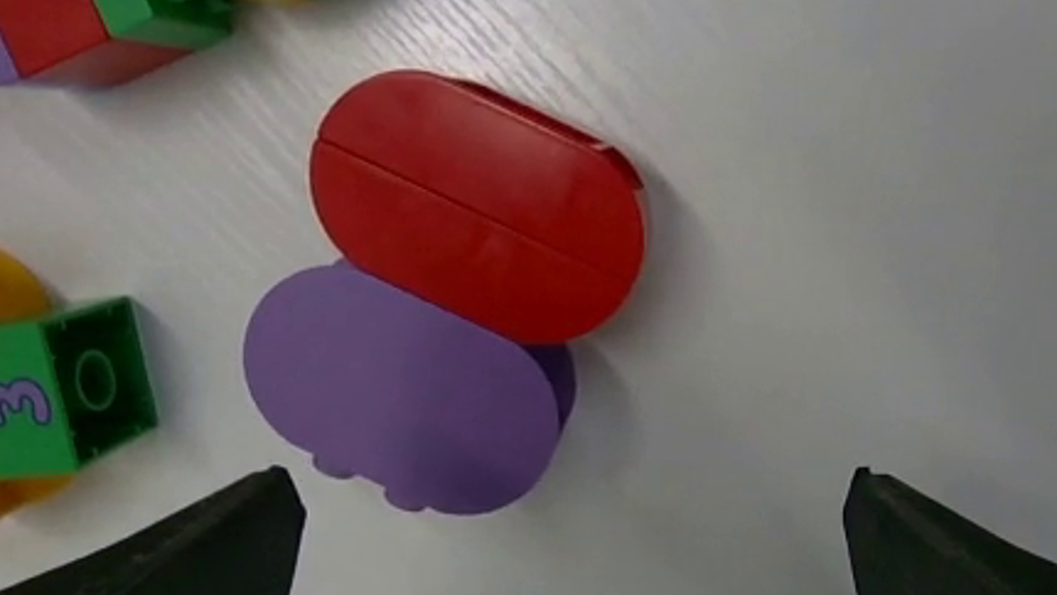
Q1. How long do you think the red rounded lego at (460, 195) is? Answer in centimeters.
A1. 6.2 cm

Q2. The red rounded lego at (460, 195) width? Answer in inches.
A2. 1.5 in

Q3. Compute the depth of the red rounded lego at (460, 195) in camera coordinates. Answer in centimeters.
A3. 17.3 cm

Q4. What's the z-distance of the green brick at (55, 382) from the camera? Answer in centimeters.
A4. 18.9 cm

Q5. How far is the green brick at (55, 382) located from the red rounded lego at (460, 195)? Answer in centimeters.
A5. 9.1 cm

